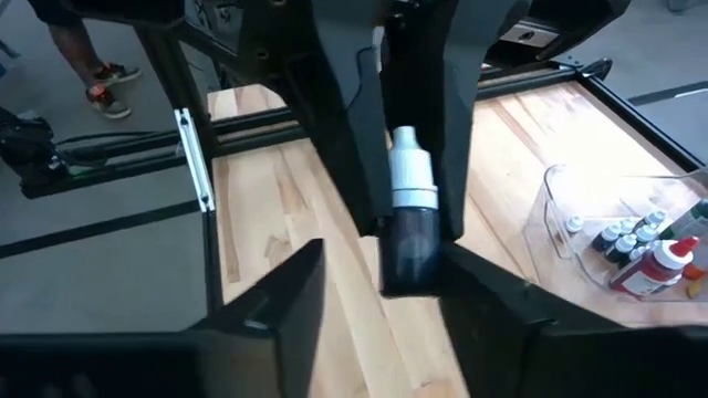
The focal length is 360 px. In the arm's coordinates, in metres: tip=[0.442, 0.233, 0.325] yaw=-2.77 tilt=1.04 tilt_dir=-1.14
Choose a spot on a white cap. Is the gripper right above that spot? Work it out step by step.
White cap: pixel (412, 165)
Spot straight below the gripper: (387, 256)
Error right in the picture ≈ 0.008 m
Error up in the picture ≈ 0.014 m
Picture right, in the arm's axes = (cos(yaw), sin(yaw)) = (cos(-2.77), sin(-2.77)) = (-0.932, -0.363)
Picture up, in the arm's axes = (-sin(yaw), cos(yaw)) = (0.363, -0.932)
Move = error right · picture right + error up · picture up = 0.008 · (-0.932, -0.363) + 0.014 · (0.363, -0.932) = (-0.002, -0.016) m
Goal = tip + move = (0.442, 0.233) + (-0.002, -0.016) = (0.440, 0.217) m
Length of the move = √((-0.002)² + (-0.016)²) = 0.016 m
Lined up (within 0.02 m)? 0.016 < 0.02, so yes
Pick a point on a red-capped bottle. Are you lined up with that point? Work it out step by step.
Red-capped bottle: pixel (662, 263)
Spot straight below the gripper: (387, 256)
Error right in the picture ≈ 0.292 m
Error up in the picture ≈ 0.130 m
Picture right, in the arm's axes = (cos(yaw), sin(yaw)) = (cos(-2.77), sin(-2.77)) = (-0.932, -0.363)
Picture up, in the arm's axes = (-sin(yaw), cos(yaw)) = (0.363, -0.932)
Move = error right · picture right + error up · picture up = 0.292 · (-0.932, -0.363) + 0.130 · (0.363, -0.932) = (-0.225, -0.227) m
Goal = tip + move = (0.442, 0.233) + (-0.225, -0.227) = (0.217, 0.006) m
Length of the move = √((-0.225)² + (-0.227)²) = 0.320 m
Lined up (within 0.02 m)? 0.320 ≥ 0.02, so no
